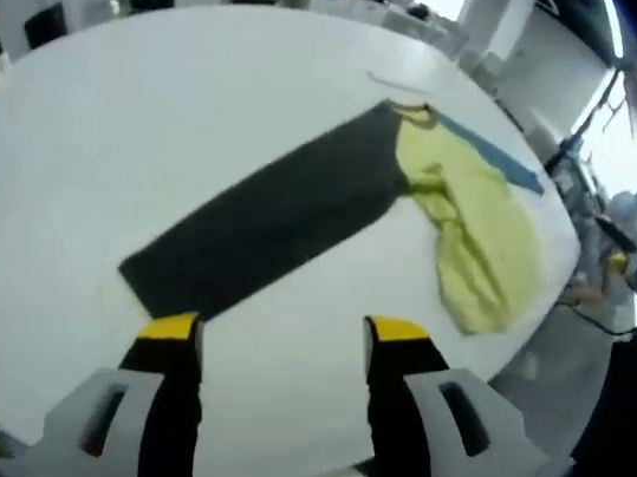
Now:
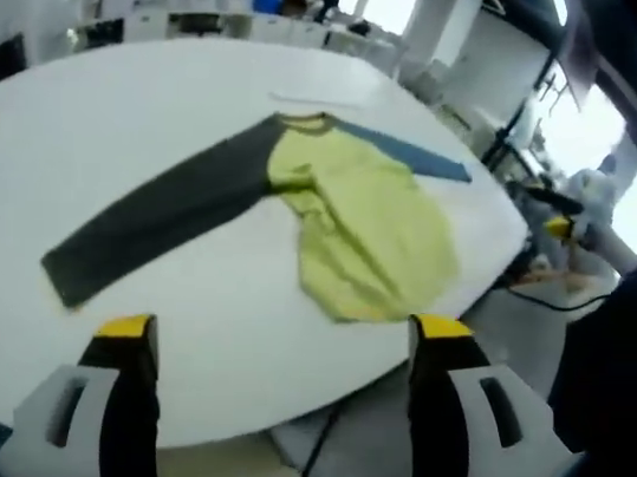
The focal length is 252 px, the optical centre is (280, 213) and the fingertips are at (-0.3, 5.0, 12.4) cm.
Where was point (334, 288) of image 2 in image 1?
[466, 301]
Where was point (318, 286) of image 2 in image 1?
[455, 298]
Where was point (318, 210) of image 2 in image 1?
[453, 218]
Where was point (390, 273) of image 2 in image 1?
[502, 286]
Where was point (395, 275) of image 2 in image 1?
[505, 289]
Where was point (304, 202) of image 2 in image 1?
[436, 206]
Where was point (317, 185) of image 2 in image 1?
[448, 189]
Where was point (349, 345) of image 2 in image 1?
[472, 358]
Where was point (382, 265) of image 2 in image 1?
[496, 277]
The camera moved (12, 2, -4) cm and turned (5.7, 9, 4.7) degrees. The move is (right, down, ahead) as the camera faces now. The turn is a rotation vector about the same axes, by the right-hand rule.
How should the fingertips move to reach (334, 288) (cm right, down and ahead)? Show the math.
Match in image 1: (466, 301)
Lens distortion: too large to triangulate
Depth by eye: about 27.5 cm
Right of the camera: about 6.1 cm
Down from the camera: about 8.7 cm
From the fingertips = (right, down, depth) - fingertips = (6.1, 8.7, 27.5) - (-0.3, 5.0, 12.4) = (6.4, 3.7, 15.1) cm
Between the fingers? no
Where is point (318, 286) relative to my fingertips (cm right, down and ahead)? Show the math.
Match in image 1: (455, 298)
Lens distortion: too large to triangulate
Depth by eye: about 27.3 cm
Right of the camera: about 4.2 cm
Down from the camera: about 8.3 cm
From the fingertips = (right, down, depth) - fingertips = (4.2, 8.3, 27.3) - (-0.3, 5.0, 12.4) = (4.5, 3.3, 14.9) cm
Between the fingers? no
